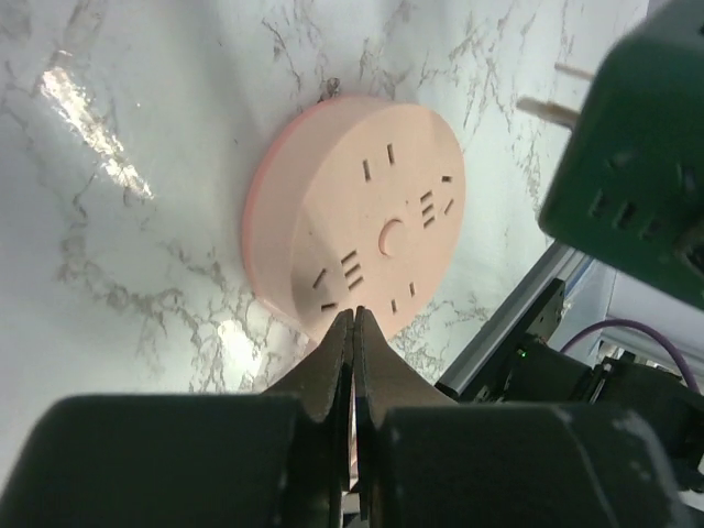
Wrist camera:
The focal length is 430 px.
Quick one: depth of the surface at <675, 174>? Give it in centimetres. 9.2 centimetres.
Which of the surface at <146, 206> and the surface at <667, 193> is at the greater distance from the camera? The surface at <146, 206>.
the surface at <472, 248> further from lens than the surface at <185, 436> Yes.
